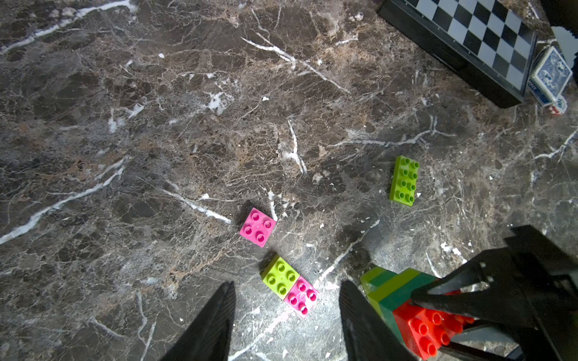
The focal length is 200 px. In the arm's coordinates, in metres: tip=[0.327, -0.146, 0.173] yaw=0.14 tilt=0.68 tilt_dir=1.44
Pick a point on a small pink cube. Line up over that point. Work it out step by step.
Small pink cube: at (259, 223)
Going straight down, the gripper lands at: (258, 246)
Gap right in the image ~ 0.001 m
Gap up in the image ~ 0.023 m
Image right, in the arm's axes = (cos(yaw), sin(yaw)) = (cos(0.14), sin(0.14)) = (0.990, 0.140)
Image up, in the arm's axes = (-sin(yaw), cos(yaw)) = (-0.140, 0.990)
Move = gap right * image right + gap up * image up = 0.001 * (0.990, 0.140) + 0.023 * (-0.140, 0.990) = (-0.002, 0.023) m
Target = tip + move = (0.327, -0.146) + (-0.002, 0.023) = (0.325, -0.123) m
Distance to move = sqrt((-0.002)**2 + 0.023**2) = 0.023 m
Lined up before moving (within 0.02 m)? 0.023 >= 0.02, so no
